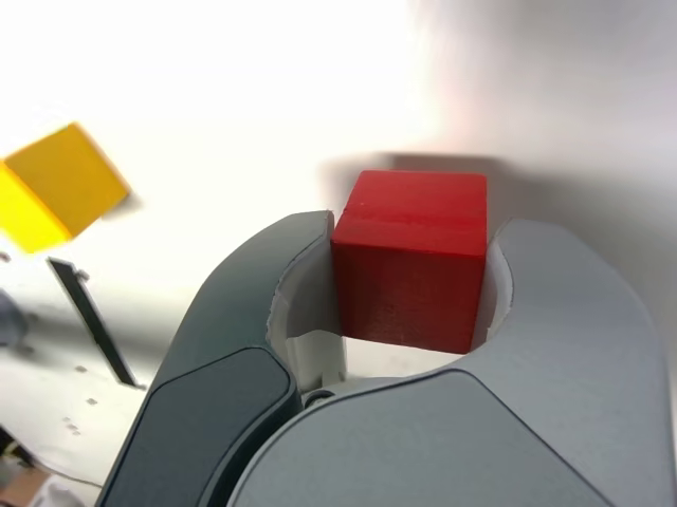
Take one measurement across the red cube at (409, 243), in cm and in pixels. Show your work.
Actual size ~ 5.3 cm
Edges: (405, 344), (413, 172)
Apparent size = sqrt((413 - 405)**2 + (344 - 172)**2) = 172 px
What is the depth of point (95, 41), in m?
0.160
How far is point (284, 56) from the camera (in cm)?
14.3
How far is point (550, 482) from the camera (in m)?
0.048
